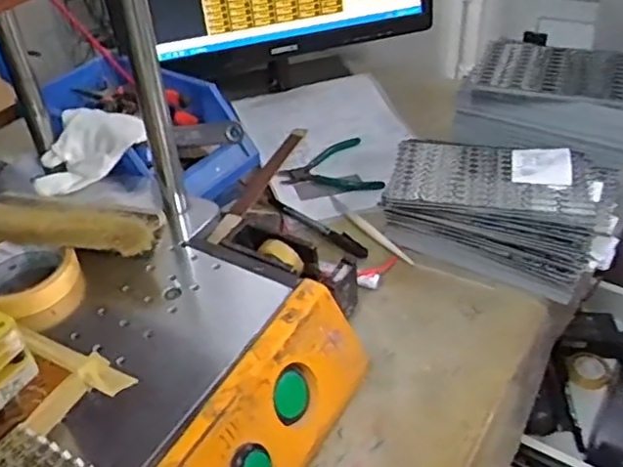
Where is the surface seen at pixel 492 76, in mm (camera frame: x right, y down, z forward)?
(193, -167, 693)

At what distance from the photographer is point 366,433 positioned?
52.6 cm

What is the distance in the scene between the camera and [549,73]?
27.10 inches

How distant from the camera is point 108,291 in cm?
58.6

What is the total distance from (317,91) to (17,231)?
481 millimetres

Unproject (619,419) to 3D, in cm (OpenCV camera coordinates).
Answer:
(32.6, 19.7, 69.6)

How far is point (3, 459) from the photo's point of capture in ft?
1.251

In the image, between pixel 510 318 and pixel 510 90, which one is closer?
pixel 510 318

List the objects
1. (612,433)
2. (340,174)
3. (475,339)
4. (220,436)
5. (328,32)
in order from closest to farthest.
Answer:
(220,436), (475,339), (612,433), (340,174), (328,32)

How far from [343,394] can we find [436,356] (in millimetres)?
99

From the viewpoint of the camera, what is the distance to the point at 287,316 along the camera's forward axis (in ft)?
1.676

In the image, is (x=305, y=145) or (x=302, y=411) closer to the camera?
(x=302, y=411)

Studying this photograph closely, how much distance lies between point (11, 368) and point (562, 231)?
48.0 centimetres

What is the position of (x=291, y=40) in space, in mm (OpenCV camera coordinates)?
(-28, -272, 902)

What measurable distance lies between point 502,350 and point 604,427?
0.673 feet

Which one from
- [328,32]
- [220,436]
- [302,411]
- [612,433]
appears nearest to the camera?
[220,436]

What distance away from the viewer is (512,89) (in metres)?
0.695

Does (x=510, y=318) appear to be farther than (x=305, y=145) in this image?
No

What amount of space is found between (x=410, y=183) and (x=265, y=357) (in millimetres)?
266

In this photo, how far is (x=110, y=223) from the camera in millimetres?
541

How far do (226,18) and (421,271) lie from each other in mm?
434

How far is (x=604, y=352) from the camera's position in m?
0.829

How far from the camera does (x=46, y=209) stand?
0.575 meters
